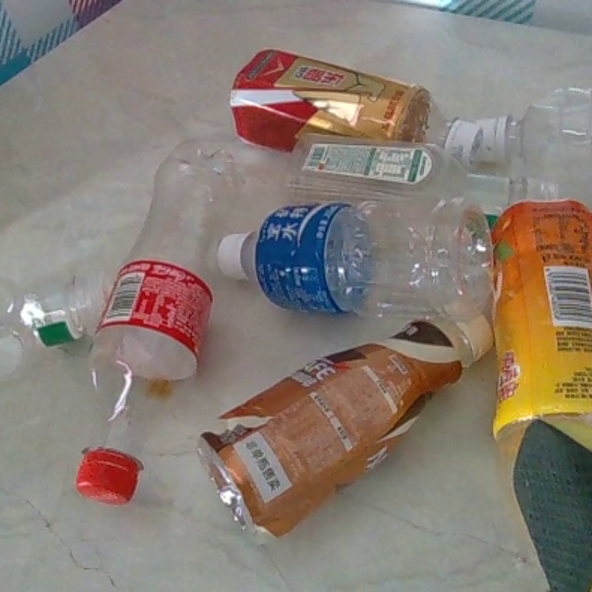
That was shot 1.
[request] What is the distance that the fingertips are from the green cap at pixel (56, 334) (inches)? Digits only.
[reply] 12
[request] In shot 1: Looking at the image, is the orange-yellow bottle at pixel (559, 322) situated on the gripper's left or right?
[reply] right
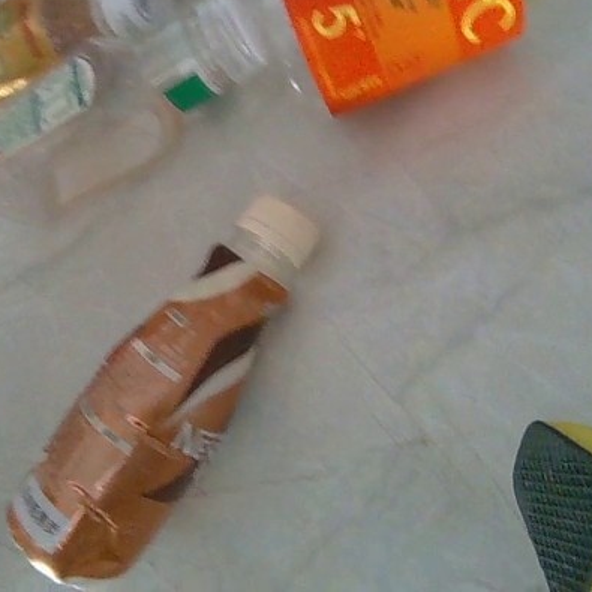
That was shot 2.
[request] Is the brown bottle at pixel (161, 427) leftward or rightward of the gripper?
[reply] left
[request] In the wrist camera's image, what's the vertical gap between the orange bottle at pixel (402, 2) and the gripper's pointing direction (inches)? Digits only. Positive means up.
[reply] 2
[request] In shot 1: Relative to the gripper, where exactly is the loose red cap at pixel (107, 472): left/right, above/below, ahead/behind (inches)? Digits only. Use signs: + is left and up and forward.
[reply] [2, -6, 5]
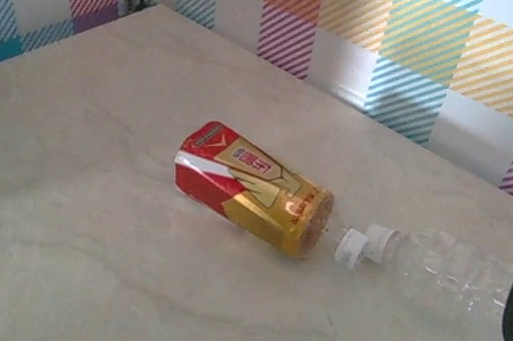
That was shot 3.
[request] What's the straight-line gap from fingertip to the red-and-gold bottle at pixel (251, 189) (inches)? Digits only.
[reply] 14
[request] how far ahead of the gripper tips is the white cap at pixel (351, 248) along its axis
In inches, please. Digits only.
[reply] 10
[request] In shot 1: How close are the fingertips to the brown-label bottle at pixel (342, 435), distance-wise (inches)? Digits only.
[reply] 7
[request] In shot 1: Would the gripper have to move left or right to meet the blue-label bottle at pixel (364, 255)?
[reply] right
